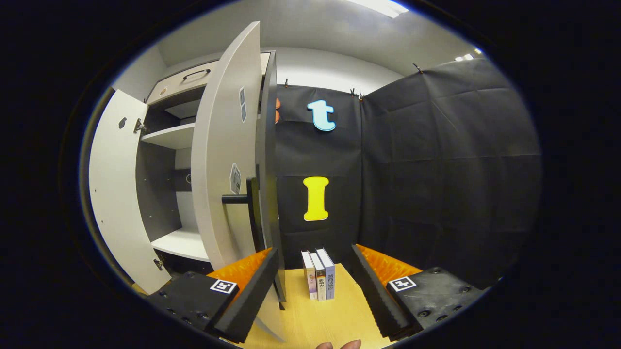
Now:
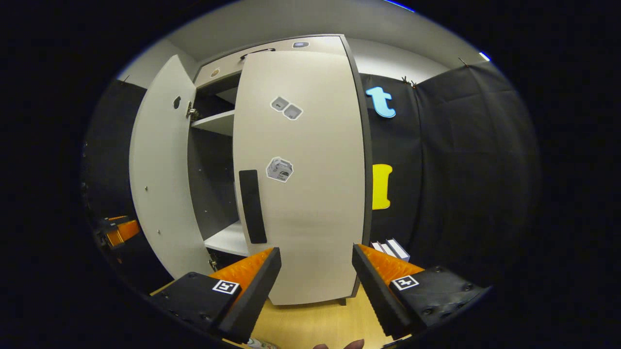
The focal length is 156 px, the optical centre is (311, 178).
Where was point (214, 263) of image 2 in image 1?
[161, 263]
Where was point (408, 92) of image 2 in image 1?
[353, 104]
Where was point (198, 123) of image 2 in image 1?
[147, 137]
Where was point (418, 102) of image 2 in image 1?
[363, 113]
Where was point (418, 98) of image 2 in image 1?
[363, 109]
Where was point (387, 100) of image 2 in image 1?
[328, 113]
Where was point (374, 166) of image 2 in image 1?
[306, 179]
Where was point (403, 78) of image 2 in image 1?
[351, 90]
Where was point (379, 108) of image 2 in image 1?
[318, 122]
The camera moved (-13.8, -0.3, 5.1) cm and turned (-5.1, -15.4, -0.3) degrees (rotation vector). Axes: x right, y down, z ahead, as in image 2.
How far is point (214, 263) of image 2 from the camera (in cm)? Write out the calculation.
Same point in image 1: (161, 263)
Lens distortion: too large to triangulate
Depth by eye: about 39.9 cm
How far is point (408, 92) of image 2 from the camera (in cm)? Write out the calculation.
Same point in image 1: (353, 104)
Lens distortion: too large to triangulate
Depth by eye: about 86.9 cm
